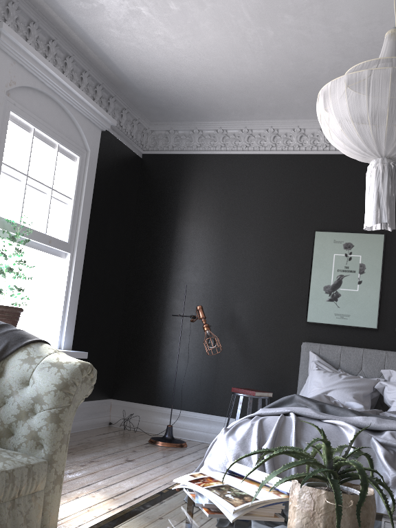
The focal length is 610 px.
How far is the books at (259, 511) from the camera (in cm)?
208.6
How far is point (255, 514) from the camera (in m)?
2.050
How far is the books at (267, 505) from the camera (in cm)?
210.1
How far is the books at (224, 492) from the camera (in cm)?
203.4
